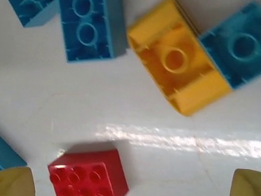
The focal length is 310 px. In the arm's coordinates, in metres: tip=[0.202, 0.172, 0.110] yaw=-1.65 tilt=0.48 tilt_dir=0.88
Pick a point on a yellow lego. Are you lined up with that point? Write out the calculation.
Yellow lego: pixel (177, 67)
Spot straight below the gripper: (191, 108)
Gap right in the image ~ -0.007 m
Gap up in the image ~ 0.023 m
Image right, in the arm's axes = (cos(yaw), sin(yaw)) = (cos(-1.65), sin(-1.65)) = (-0.079, -0.997)
Image up, in the arm's axes = (-sin(yaw), cos(yaw)) = (0.997, -0.079)
Move = gap right * image right + gap up * image up = -0.007 * (-0.079, -0.997) + 0.023 * (0.997, -0.079) = (0.023, 0.005) m
New position = tip + move = (0.202, 0.172) + (0.023, 0.005) = (0.225, 0.177) m
Length of the move = sqrt(0.023**2 + 0.005**2) = 0.024 m
Lined up (within 0.02 m)? 0.024 >= 0.02, so no
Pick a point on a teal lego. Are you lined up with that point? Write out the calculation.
Teal lego: pixel (245, 44)
Spot straight below the gripper: (191, 108)
Gap right in the image ~ 0.025 m
Gap up in the image ~ 0.035 m
Image right, in the arm's axes = (cos(yaw), sin(yaw)) = (cos(-1.65), sin(-1.65)) = (-0.079, -0.997)
Image up, in the arm's axes = (-sin(yaw), cos(yaw)) = (0.997, -0.079)
Move = gap right * image right + gap up * image up = 0.025 * (-0.079, -0.997) + 0.035 * (0.997, -0.079) = (0.033, -0.028) m
New position = tip + move = (0.202, 0.172) + (0.033, -0.028) = (0.235, 0.144) m
Length of the move = sqrt(0.033**2 + (-0.028)**2) = 0.043 m
Lined up (within 0.02 m)? 0.043 >= 0.02, so no
